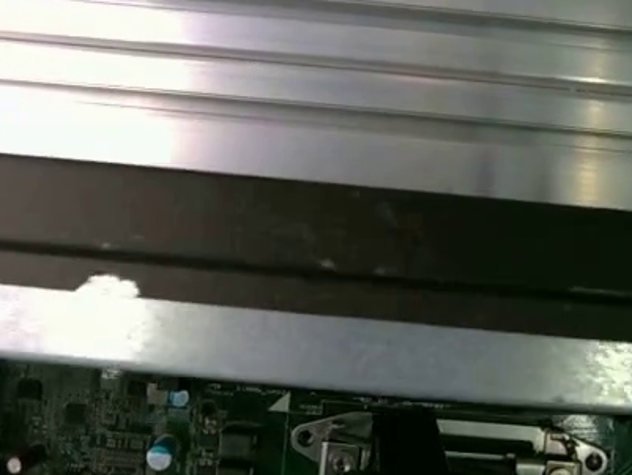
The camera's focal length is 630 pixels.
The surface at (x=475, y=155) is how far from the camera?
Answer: around 236 millimetres
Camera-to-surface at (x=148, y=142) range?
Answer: around 243 millimetres
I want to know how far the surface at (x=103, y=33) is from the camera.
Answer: around 239 millimetres
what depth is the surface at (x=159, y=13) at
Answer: around 238 millimetres
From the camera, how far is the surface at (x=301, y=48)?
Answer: around 235 millimetres
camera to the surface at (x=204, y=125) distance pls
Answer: around 241 millimetres
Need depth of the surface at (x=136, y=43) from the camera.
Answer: around 239 millimetres
